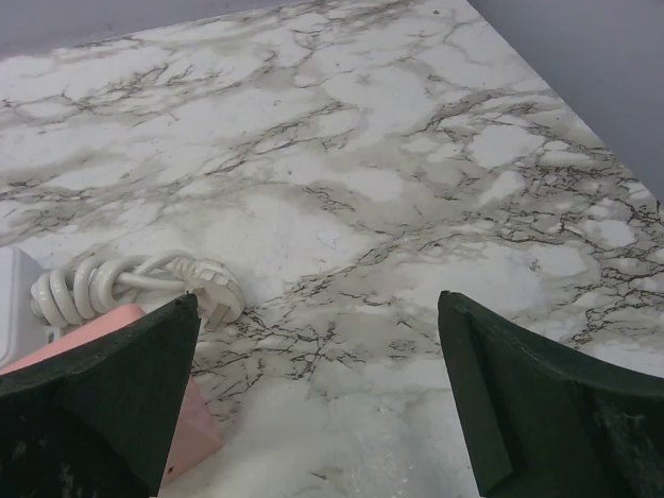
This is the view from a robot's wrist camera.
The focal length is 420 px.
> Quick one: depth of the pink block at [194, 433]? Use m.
0.178 m
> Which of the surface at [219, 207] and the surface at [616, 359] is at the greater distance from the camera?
the surface at [219, 207]
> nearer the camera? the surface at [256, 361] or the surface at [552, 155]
the surface at [256, 361]
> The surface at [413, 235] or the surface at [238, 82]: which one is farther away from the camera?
the surface at [238, 82]
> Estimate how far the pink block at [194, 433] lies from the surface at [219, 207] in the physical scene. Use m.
0.155 m
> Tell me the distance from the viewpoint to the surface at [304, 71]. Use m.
0.375 m
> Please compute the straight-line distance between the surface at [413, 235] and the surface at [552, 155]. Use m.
0.127 m
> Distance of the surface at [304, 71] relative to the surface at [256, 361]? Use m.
0.268 m
